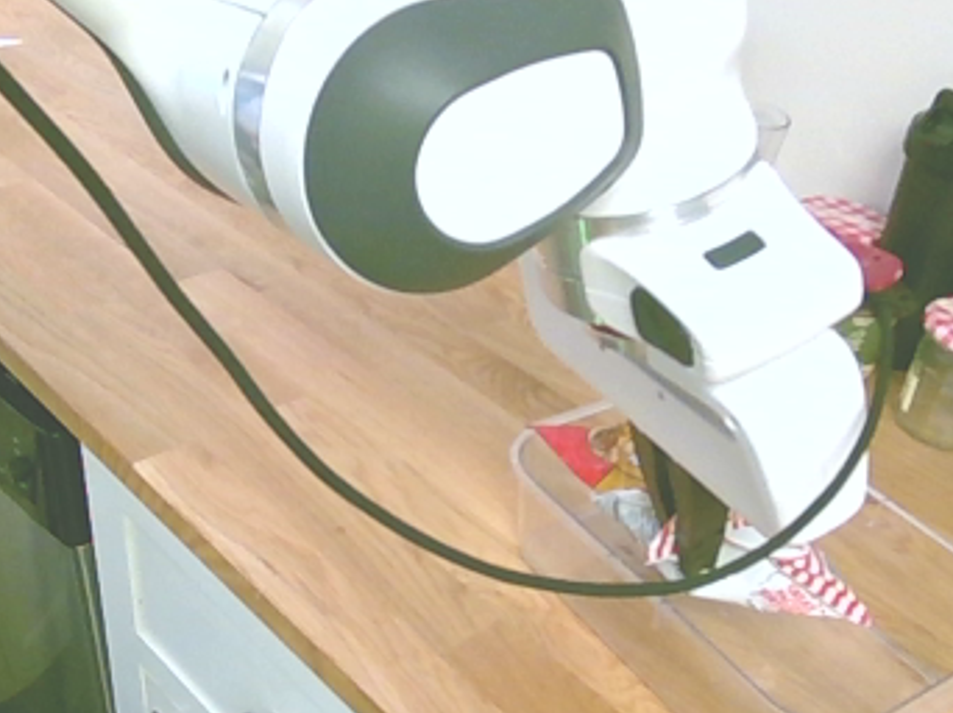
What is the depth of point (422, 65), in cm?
28.1
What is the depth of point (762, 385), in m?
0.362
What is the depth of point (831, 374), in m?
0.366
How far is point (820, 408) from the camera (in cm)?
36.7
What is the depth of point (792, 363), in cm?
36.5
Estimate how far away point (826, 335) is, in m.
0.369
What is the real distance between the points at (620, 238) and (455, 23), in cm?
11.4
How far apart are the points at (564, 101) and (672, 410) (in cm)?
16.3
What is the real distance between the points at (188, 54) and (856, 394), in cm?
25.1
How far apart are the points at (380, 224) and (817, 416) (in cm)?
16.7
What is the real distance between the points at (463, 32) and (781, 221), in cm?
14.4
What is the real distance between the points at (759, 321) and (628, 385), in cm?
11.5
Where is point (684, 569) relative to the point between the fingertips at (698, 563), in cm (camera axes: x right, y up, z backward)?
-0.9, -0.2, 1.0
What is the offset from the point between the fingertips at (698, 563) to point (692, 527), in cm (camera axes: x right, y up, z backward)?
-1.1, 2.0, 3.8
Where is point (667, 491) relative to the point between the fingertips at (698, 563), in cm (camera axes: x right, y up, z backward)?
-2.3, 3.6, 3.8
